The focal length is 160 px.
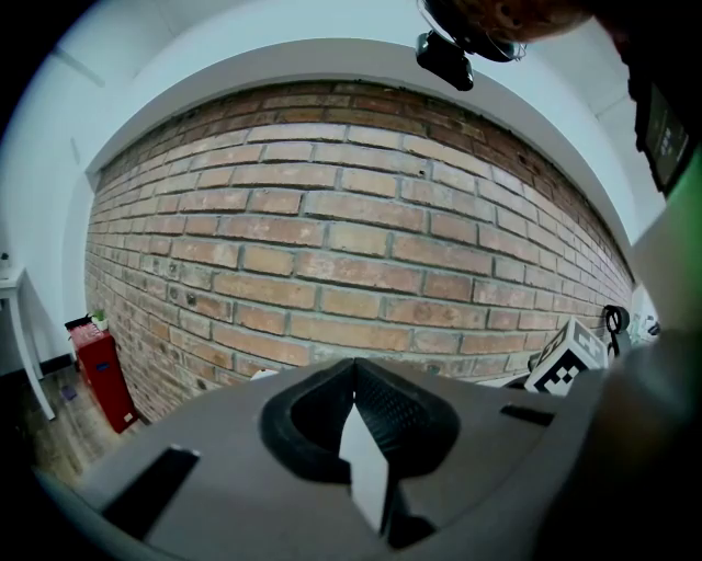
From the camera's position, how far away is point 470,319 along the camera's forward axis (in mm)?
299

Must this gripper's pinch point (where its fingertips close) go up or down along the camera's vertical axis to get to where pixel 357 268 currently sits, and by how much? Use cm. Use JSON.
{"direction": "up", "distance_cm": 7.2}

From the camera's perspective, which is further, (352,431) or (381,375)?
(352,431)

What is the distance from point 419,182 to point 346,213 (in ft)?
0.53

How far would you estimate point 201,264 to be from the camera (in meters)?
0.29

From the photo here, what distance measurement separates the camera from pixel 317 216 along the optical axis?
29.0 centimetres

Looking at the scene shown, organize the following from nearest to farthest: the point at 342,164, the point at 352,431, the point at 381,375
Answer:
the point at 381,375 → the point at 352,431 → the point at 342,164

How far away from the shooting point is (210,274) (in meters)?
0.29

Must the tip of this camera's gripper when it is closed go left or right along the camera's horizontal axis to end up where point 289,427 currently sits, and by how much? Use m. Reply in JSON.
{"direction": "left", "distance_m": 0.029}

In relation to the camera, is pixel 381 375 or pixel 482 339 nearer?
pixel 381 375

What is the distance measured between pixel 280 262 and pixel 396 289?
0.723ft

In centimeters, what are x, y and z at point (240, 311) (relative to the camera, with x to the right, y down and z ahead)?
(-22.5, 6.5, 29.5)

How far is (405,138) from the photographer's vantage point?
28.4 centimetres

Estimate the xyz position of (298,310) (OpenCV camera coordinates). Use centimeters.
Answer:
(-9.9, 5.8, 29.6)

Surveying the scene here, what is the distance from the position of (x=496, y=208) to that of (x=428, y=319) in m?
0.30

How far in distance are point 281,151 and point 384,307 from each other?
38.5 centimetres

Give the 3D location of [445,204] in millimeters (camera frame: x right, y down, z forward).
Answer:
(188, -152, 291)

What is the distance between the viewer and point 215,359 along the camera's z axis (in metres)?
0.30

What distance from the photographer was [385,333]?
0.979ft

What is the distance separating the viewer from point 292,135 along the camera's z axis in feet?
0.93

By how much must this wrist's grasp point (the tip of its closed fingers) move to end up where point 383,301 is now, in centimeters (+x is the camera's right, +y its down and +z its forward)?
(4.9, -1.3, 18.6)

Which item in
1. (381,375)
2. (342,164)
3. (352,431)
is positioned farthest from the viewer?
(342,164)

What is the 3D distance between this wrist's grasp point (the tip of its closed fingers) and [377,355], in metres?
0.21

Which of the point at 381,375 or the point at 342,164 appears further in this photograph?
the point at 342,164

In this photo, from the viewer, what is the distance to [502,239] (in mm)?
293

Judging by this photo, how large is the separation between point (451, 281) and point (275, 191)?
38.8cm

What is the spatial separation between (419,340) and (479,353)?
165mm
